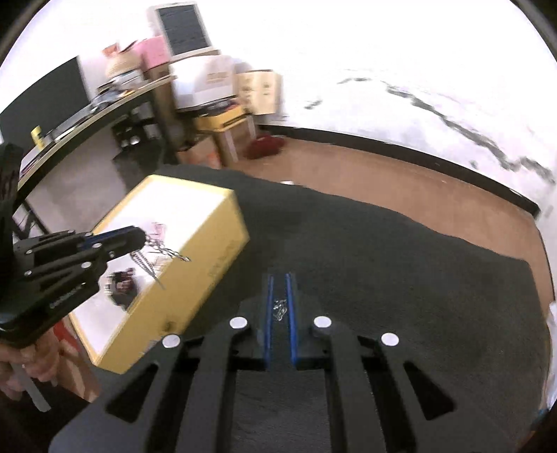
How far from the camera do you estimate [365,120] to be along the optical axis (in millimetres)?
1265

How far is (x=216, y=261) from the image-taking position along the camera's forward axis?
0.32 meters

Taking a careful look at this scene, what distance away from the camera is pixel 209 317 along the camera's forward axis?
290 millimetres

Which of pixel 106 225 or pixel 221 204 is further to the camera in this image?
pixel 106 225

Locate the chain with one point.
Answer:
(173, 253)

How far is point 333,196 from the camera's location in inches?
17.38

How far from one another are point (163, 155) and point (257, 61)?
3.320ft

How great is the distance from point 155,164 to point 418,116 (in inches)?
64.91

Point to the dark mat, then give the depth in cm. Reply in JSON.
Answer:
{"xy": [402, 279], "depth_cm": 28.8}

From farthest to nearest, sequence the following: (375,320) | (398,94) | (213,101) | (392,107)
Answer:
(213,101) > (392,107) > (398,94) > (375,320)

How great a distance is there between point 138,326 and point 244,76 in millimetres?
1653

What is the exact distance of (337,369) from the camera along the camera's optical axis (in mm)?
53

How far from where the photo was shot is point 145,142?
1.01 metres

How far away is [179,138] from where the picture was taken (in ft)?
4.60

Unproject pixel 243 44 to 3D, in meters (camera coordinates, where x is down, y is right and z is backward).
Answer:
(-1.417, -0.273, -1.209)

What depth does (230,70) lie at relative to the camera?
1227mm

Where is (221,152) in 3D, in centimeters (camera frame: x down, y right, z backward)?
(-51.8, -39.7, -140.5)

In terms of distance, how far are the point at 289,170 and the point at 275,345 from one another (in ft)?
4.00

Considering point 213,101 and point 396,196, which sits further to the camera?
point 213,101
